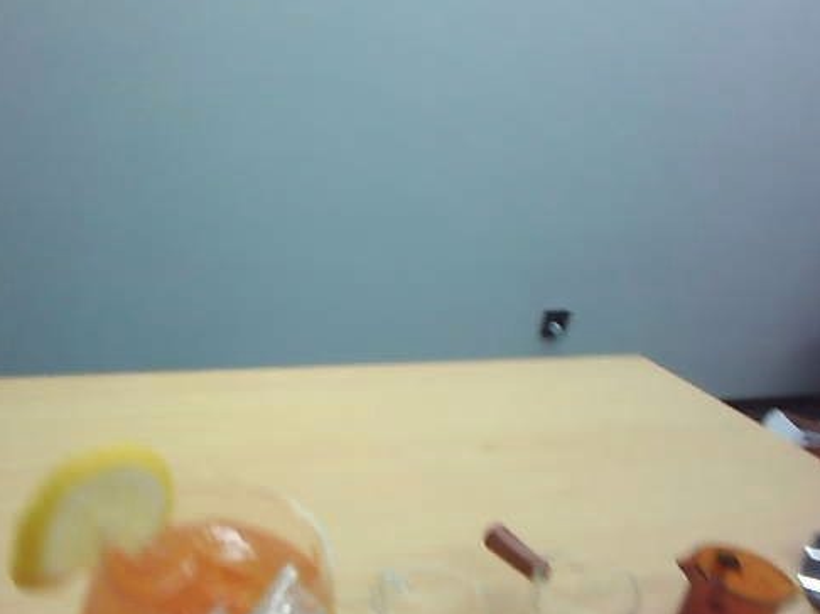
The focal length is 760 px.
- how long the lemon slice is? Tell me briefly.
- It measures roughly 4.4 cm.
